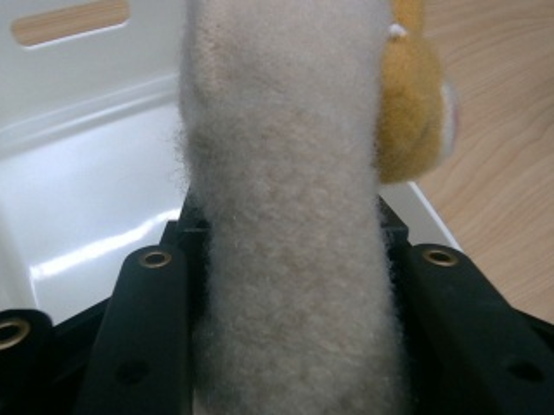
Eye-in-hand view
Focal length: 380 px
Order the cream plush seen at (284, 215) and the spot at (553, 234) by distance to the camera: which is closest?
It looks like the cream plush seen at (284, 215) is nearer.
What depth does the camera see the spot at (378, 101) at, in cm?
9.1 centimeters, roughly.
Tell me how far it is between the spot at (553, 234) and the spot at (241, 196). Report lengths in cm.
33.9 centimeters
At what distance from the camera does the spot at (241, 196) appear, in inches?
Estimated at 2.9 inches.
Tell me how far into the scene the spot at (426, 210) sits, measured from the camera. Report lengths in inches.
The camera is 7.1 inches from the spot at (426, 210).
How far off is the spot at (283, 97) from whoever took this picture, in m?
0.076 meters or so.
